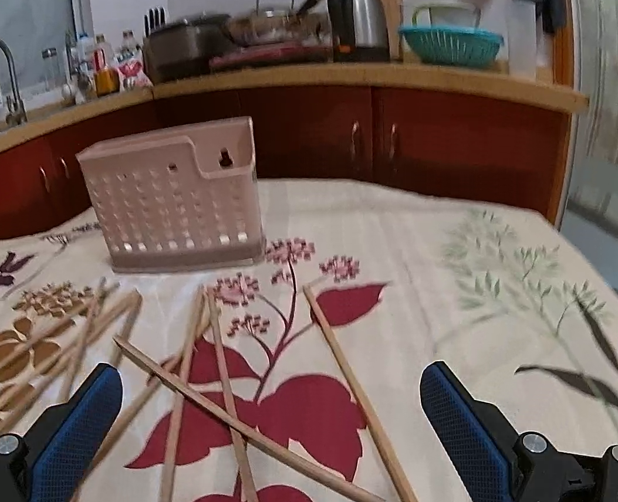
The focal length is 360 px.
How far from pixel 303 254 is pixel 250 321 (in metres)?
0.118

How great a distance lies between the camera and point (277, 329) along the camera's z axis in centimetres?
29.7

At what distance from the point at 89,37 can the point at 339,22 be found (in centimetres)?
111.0

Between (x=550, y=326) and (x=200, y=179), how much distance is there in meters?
0.359

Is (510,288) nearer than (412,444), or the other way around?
(412,444)

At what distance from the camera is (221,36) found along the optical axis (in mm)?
1058

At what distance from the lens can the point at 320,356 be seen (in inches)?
10.53

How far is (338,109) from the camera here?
0.711 metres

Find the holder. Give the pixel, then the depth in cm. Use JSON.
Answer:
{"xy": [171, 204], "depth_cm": 34.2}

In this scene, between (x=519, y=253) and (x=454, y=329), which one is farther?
(x=519, y=253)

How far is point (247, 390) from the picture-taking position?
0.240 m

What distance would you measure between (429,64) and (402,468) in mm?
975

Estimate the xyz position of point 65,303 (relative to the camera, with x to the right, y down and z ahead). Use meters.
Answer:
(-0.270, 0.057, 0.334)

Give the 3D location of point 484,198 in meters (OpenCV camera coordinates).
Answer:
(0.344, -0.104, 0.643)

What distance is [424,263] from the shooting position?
14.70 inches

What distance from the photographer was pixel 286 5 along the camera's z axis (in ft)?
2.837

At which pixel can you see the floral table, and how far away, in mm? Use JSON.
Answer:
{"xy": [478, 269], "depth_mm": 357}

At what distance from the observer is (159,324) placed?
1.001 feet
